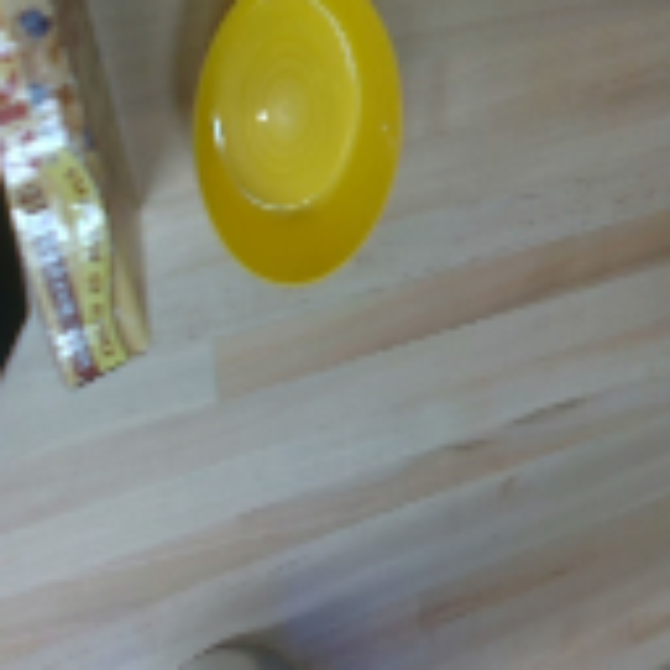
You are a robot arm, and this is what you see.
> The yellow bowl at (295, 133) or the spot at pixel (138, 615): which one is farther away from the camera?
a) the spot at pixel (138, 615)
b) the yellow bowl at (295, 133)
a) the spot at pixel (138, 615)
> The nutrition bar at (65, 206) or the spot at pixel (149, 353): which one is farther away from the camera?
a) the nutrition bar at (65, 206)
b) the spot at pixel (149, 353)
b) the spot at pixel (149, 353)
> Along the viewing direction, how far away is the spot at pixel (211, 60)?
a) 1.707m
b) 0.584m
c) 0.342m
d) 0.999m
c) 0.342m
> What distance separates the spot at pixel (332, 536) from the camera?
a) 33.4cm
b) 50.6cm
b) 50.6cm
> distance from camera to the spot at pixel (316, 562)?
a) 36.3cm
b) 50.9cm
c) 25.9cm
b) 50.9cm
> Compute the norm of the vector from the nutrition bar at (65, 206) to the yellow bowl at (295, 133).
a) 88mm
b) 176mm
b) 176mm
